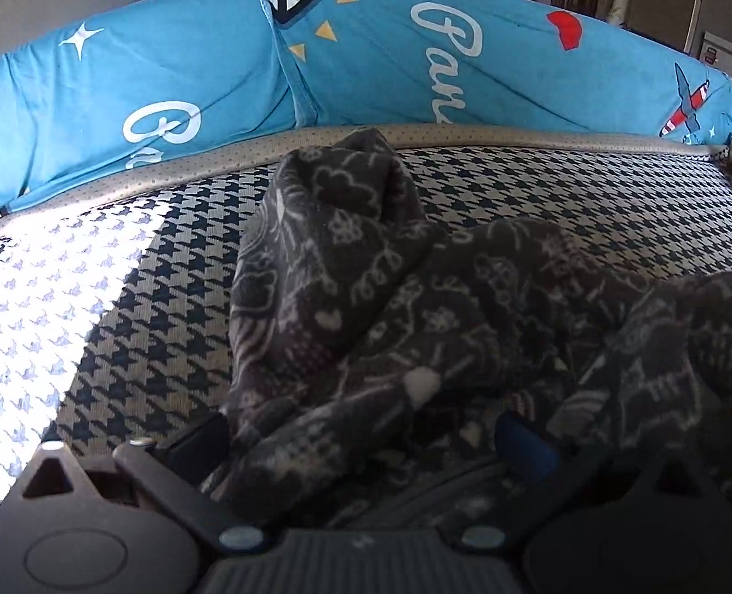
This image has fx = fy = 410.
Prompt: Figure out the depth difference between the spot at pixel column 476, row 4 and the closer spot at pixel column 232, row 324
Response: It's 15.1 centimeters farther away.

Prompt: Measured from the camera, is the spot at pixel column 135, row 342 farther than the spot at pixel column 287, row 131? Answer yes or no.
Response: No.

Prompt: Identify whichever of the spot at pixel column 442, row 16 and the spot at pixel column 153, row 281 lies farther from the camera.
Response: The spot at pixel column 442, row 16 is deeper.

Prompt: distance from camera to the spot at pixel column 438, row 89?
Response: Roughly 38.2 centimeters from the viewpoint.

Prompt: How much is the distance from the spot at pixel column 438, row 89 to the spot at pixel column 442, row 16?
Response: Best guess: 8.4 centimeters.

